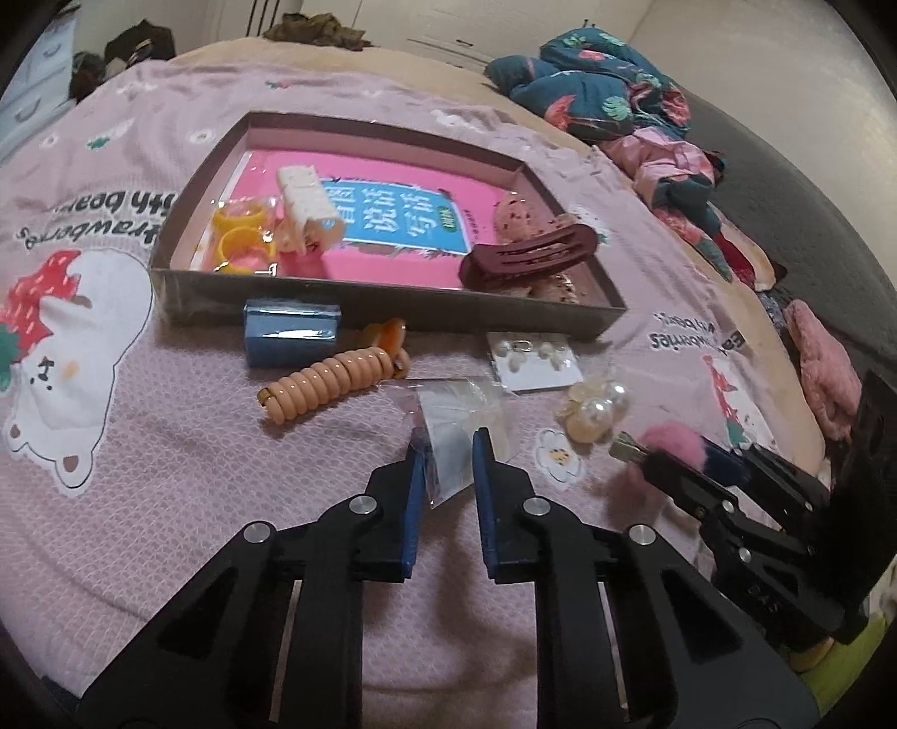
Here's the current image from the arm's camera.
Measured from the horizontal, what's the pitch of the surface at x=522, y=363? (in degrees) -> 9
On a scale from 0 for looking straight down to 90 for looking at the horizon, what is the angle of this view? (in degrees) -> 40
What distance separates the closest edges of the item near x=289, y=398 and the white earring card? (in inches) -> 2.2
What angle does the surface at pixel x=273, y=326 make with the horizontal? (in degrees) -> 12
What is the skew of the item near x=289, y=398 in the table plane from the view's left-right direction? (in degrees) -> 39
